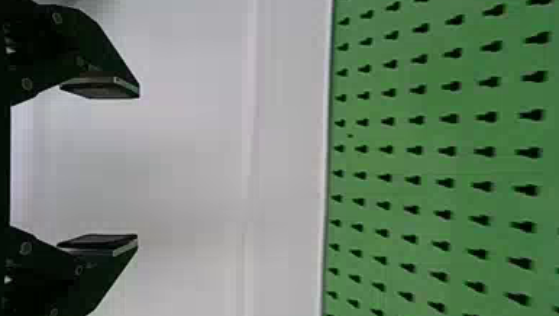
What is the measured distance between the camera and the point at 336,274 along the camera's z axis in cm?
62.8

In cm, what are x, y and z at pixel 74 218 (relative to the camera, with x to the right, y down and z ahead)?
(-22.1, 6.5, 32.8)

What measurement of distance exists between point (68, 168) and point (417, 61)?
1.729ft

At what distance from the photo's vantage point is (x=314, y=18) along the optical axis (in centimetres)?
59.2

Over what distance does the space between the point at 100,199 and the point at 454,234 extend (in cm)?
49.5

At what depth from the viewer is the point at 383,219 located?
562mm

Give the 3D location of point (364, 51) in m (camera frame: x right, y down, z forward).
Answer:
(0.159, -0.199, 0.594)

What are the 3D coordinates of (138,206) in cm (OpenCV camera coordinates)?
(-17.2, 5.9, 37.4)

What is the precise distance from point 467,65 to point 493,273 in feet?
1.00

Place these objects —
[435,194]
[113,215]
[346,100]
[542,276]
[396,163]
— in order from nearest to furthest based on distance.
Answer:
[113,215], [542,276], [435,194], [396,163], [346,100]

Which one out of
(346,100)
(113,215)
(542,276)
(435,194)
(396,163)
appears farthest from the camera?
(346,100)

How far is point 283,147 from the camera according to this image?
547 millimetres

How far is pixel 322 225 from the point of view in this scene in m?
0.64

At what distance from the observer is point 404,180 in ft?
1.76

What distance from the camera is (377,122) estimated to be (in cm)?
57.3

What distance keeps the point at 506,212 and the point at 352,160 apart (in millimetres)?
254

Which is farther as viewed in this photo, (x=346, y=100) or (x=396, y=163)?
(x=346, y=100)

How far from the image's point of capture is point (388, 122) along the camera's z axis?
0.56m

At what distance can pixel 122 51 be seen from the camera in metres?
0.35

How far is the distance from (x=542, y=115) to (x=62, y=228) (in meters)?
0.60

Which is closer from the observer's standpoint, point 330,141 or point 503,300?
point 503,300

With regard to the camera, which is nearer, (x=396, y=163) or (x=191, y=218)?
(x=191, y=218)

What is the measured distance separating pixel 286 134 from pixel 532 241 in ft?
1.26
